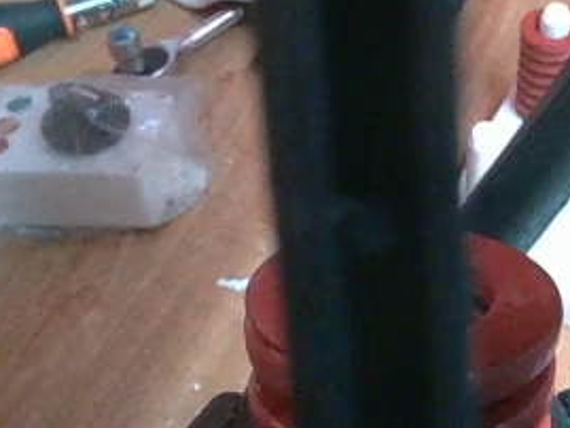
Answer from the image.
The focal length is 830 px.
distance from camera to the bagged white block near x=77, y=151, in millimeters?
Around 374 millimeters.
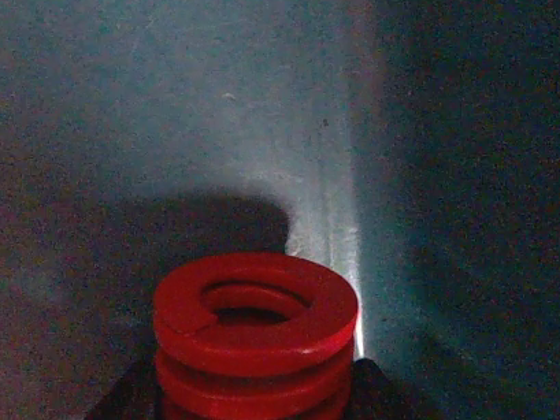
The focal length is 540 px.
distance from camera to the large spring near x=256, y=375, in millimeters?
Around 69 millimeters.
